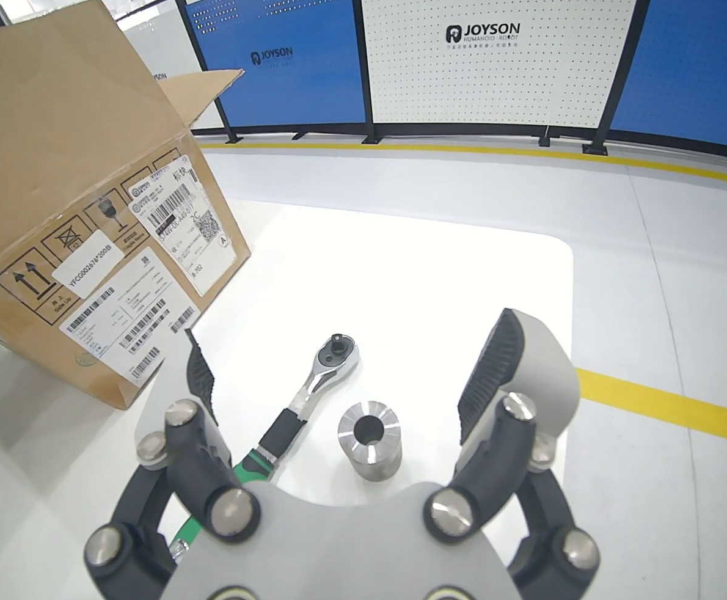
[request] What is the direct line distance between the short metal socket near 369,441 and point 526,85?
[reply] About 2.30 m.
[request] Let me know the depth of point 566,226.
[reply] Roughly 1.32 m from the viewpoint.
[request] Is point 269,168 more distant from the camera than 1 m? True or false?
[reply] true
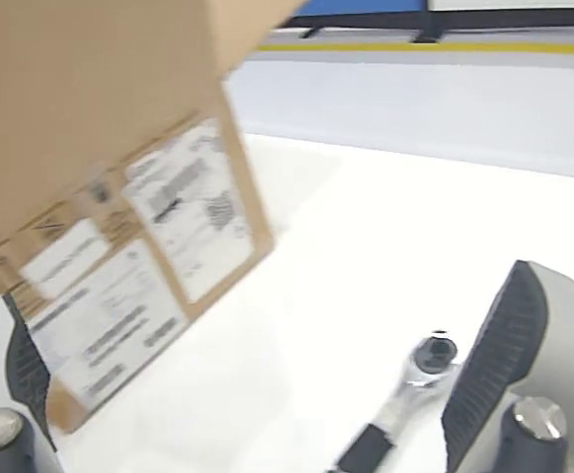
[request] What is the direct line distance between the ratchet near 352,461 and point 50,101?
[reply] About 0.26 m.
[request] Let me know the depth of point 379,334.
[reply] Roughly 0.34 m from the viewpoint.
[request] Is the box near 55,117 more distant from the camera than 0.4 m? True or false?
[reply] false
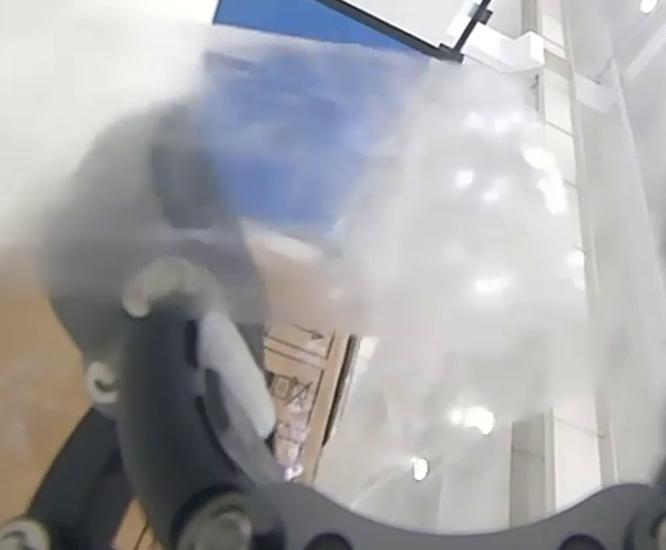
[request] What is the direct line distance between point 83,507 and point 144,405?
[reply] About 0.02 m.
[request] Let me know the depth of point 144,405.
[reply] Roughly 0.09 m from the viewpoint.
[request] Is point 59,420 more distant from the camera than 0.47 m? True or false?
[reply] false
